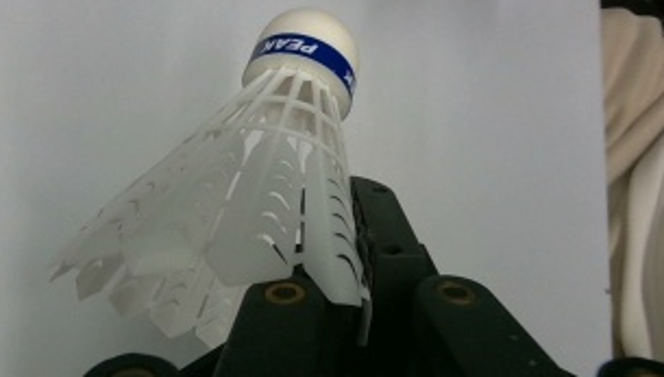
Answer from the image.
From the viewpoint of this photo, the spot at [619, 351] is 29 cm away.
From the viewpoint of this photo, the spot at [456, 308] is 7 cm away.
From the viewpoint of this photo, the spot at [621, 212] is 30 cm away.
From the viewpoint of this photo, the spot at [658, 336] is 28 cm away.
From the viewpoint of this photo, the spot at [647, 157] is 31 cm away.
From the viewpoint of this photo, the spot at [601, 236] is 25 cm away.
